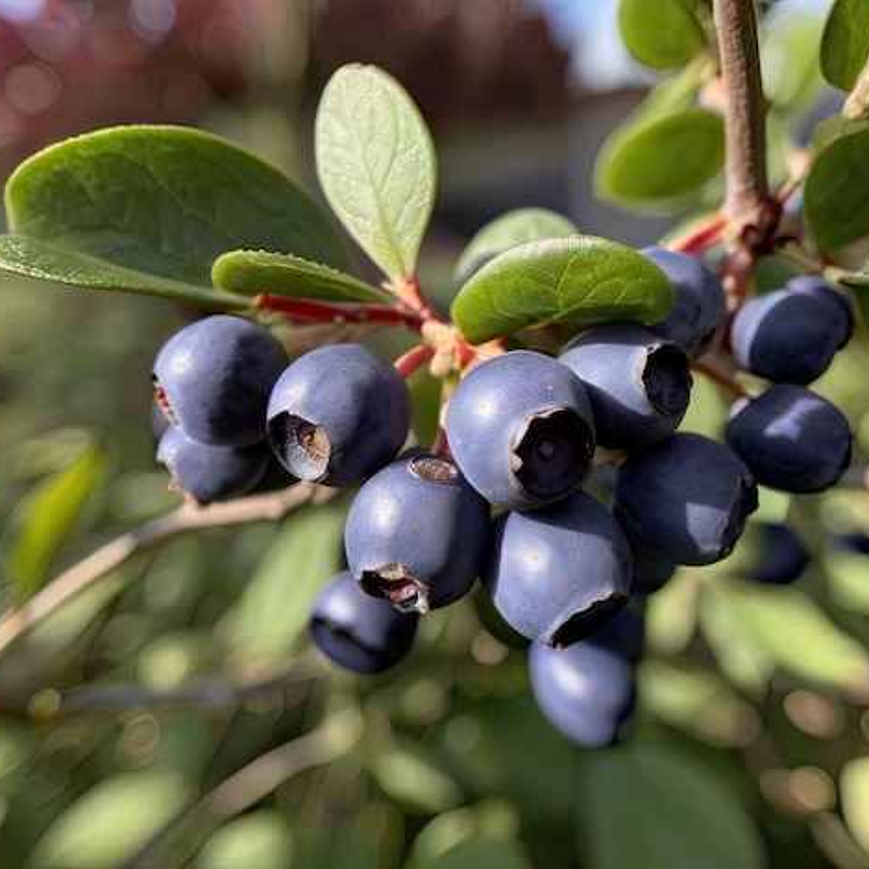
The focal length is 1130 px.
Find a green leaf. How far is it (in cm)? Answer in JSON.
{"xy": [165, 200], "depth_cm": 10.9}
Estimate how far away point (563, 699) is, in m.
0.128
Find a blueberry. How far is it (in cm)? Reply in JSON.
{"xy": [522, 429], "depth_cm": 8.6}
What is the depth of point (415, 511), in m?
0.091
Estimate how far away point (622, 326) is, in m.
0.097
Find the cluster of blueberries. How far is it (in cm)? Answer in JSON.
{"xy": [526, 470], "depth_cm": 9.0}
